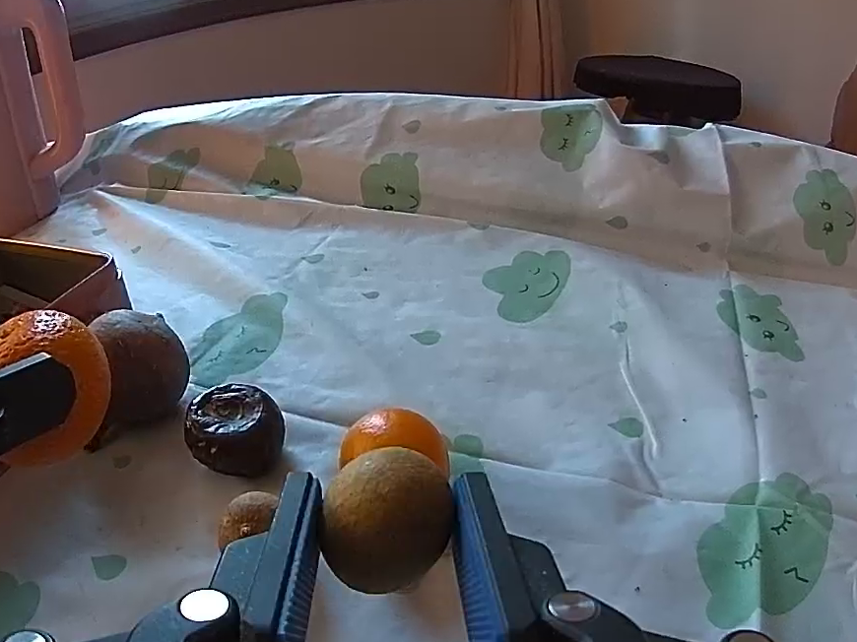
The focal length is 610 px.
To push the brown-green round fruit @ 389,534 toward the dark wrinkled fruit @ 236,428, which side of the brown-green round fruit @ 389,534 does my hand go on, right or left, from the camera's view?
right

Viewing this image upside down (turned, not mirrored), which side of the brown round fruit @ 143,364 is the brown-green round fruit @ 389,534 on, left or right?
left

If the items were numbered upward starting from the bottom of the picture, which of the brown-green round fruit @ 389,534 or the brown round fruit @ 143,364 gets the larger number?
the brown round fruit

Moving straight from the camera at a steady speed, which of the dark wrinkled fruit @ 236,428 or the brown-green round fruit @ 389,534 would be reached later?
the dark wrinkled fruit

